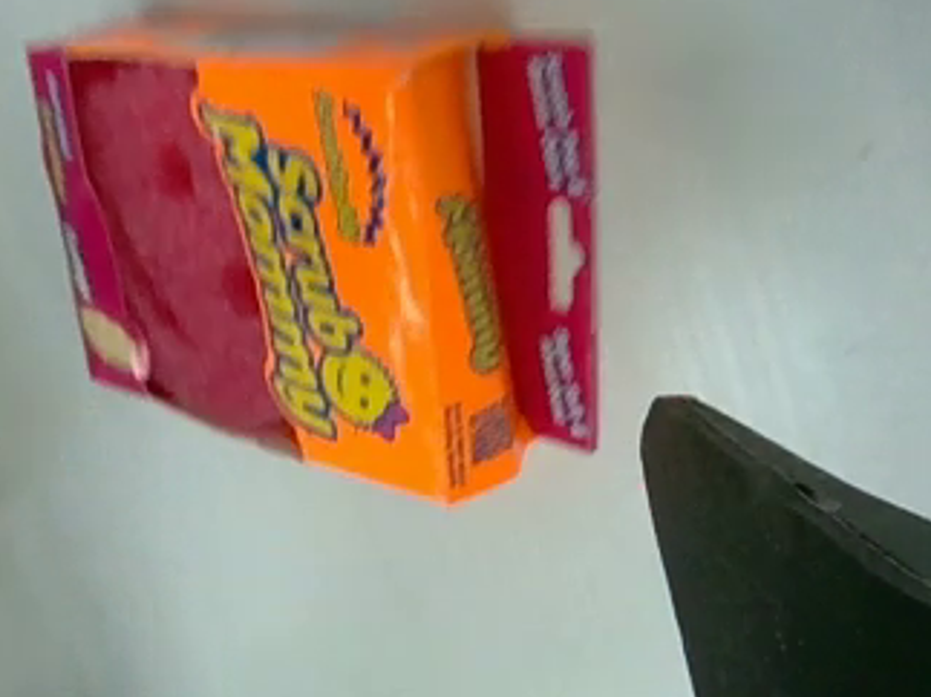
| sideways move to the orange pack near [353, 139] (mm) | right by 7 |
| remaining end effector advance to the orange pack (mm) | 95 |
